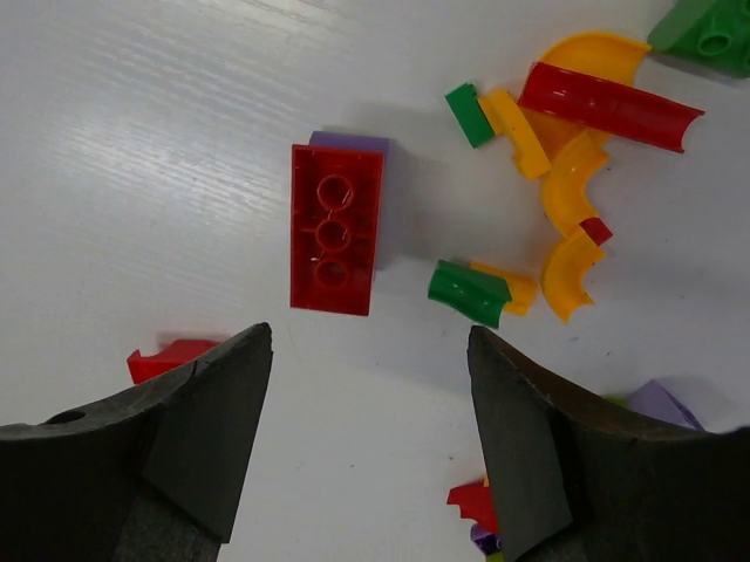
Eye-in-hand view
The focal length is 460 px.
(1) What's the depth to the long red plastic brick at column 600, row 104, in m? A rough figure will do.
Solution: Approximately 0.16 meters
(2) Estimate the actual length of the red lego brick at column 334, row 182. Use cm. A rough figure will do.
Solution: Approximately 6 centimeters
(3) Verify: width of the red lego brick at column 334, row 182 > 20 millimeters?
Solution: Yes
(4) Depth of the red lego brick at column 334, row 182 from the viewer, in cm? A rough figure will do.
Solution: Approximately 16 centimeters
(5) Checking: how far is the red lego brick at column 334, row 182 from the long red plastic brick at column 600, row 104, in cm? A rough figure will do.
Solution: Approximately 10 centimeters
